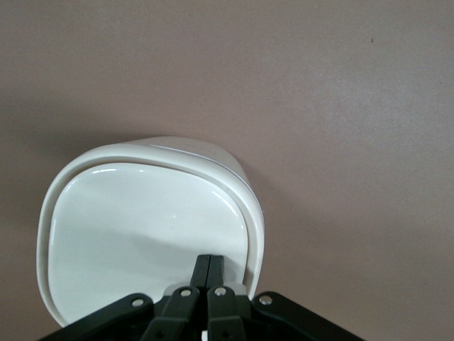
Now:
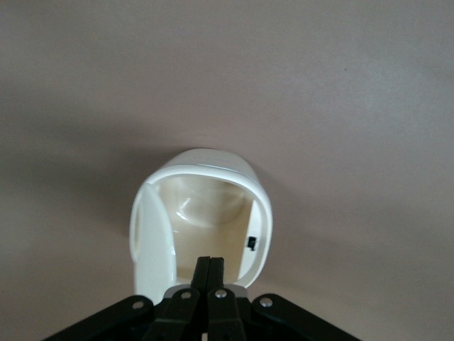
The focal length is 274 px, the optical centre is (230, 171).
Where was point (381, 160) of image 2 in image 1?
[415, 166]
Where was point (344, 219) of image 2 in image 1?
[363, 244]
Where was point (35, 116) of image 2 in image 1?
out of view
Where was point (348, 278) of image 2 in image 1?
[365, 323]
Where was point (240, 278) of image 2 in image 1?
hidden
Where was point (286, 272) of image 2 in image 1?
hidden
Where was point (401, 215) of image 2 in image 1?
[439, 241]
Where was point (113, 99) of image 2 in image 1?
[59, 65]
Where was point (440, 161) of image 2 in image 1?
out of view
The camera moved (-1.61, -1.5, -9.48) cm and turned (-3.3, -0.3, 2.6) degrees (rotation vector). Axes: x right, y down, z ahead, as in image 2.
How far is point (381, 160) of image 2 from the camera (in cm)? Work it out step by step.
In image 1: (415, 166)
Lens distortion: small
Without the rotation = (415, 166) rotated by (3.3, 0.3, -2.6) degrees = (417, 142)
Disparity in x = 417 − 381 = 36 px
Pixels from centre = 417 − 230 = 187 px
Depth = (focal length × move right − pixels from centre × move ahead) / disparity = (274 × (-1.61) − 187 × (-9.48)) / 36 = (-441.14 − (-1772.76)) / 36 = 1331.62 / 36 = 37.0 cm
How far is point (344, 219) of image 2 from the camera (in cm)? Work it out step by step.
In image 1: (363, 244)
Lens distortion: small
Without the rotation = (363, 244) rotated by (3.3, 0.3, -2.6) degrees = (366, 221)
Disparity in x = 366 − 344 = 22 px
Pixels from centre = 366 − 230 = 136 px
Depth = (focal length × move right − pixels from centre × move ahead) / disparity = (274 × (-1.61) − 136 × (-9.48)) / 22 = (-441.14 − (-1289.28)) / 22 = 848.14 / 22 = 38.6 cm
